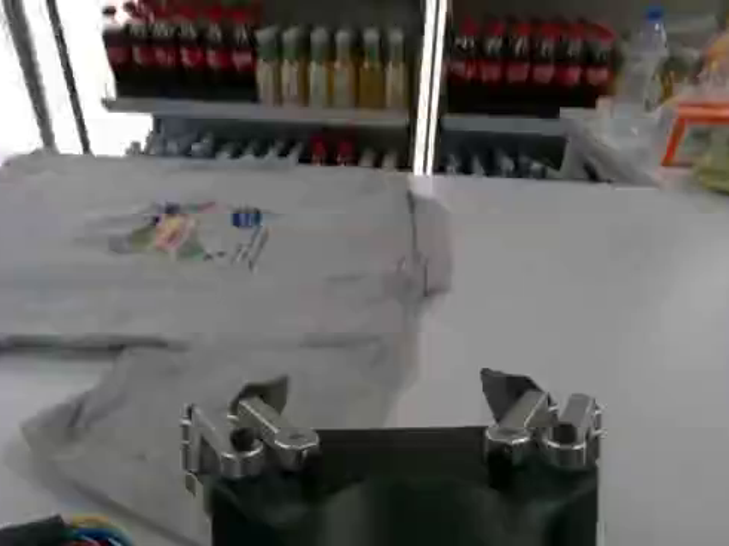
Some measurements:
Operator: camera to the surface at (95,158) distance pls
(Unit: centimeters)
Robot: 58 cm or so.
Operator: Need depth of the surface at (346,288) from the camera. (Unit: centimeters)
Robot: The depth is 37 cm.
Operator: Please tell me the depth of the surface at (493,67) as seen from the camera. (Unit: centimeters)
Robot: Estimated at 121 cm.
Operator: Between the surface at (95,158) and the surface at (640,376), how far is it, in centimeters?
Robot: They're about 60 cm apart.
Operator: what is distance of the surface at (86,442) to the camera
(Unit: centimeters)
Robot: I'd say 25 cm.
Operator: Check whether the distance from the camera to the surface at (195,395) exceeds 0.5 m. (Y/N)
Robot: N
